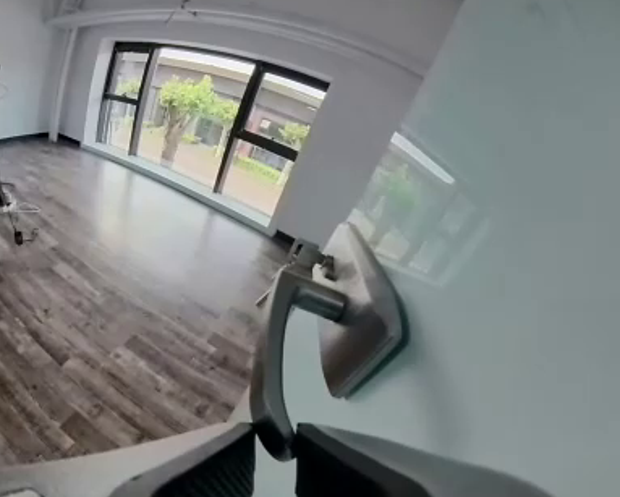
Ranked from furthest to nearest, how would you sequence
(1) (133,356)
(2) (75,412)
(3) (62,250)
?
(3) (62,250) > (1) (133,356) > (2) (75,412)

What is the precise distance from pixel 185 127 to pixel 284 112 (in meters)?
1.302

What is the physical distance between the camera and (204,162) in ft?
9.543

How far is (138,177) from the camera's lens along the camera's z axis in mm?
2610

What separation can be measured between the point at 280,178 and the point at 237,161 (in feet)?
1.953

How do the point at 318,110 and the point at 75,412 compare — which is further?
the point at 318,110

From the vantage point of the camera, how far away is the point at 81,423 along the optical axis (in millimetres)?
549

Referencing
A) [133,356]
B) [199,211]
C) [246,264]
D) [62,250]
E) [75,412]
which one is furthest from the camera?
[199,211]

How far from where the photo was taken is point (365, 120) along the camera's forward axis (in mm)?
2242

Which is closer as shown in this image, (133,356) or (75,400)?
(75,400)

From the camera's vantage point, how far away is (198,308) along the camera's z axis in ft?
4.459

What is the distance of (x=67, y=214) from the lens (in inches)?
58.97

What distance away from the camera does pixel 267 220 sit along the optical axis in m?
2.789

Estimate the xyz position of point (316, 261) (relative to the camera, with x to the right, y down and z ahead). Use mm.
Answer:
(5, 10, 198)

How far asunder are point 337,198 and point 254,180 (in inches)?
40.51

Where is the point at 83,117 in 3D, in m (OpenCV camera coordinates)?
(-3.164, -2.113, 2.618)

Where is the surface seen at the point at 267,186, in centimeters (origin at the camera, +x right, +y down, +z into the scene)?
(-47.0, -71.5, 281.9)

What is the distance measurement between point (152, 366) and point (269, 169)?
2361 mm

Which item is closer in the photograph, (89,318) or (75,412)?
(75,412)

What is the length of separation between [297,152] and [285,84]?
0.755m

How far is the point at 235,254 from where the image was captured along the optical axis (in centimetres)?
204.7

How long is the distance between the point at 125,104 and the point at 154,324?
3443 mm

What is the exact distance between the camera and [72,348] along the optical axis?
30.00 inches
